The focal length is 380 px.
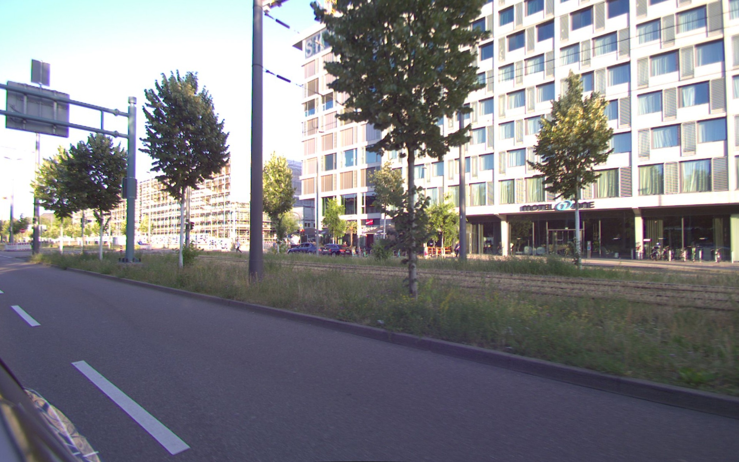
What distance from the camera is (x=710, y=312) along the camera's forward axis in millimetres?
6386

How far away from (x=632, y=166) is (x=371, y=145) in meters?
32.8

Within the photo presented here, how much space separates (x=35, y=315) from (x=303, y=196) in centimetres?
5567

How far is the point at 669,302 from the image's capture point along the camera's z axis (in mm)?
7506

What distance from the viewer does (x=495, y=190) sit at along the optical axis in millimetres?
38514

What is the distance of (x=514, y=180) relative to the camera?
3768 cm

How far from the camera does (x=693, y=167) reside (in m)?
28.8

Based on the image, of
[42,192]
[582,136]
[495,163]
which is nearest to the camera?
[582,136]

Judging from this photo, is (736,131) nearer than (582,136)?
No

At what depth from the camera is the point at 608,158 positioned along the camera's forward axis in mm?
14324

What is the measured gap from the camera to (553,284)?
10785 mm

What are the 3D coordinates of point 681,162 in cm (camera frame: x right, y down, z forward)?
(2414, -497, 2917)

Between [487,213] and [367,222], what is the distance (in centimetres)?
1838

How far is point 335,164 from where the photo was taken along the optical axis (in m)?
57.8

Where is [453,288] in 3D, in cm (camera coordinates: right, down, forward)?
(203, 129, 866)

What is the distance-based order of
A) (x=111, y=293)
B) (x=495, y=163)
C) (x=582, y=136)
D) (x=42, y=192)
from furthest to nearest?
(x=495, y=163), (x=42, y=192), (x=582, y=136), (x=111, y=293)

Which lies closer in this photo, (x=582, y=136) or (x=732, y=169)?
(x=582, y=136)

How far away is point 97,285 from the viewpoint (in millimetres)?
12647

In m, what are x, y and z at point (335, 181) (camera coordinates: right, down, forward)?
(-4.18, -7.05, 57.39)

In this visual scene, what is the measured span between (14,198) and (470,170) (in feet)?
197

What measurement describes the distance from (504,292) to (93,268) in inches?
703

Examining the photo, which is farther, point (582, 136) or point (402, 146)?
point (582, 136)

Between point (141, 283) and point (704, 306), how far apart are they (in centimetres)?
1380
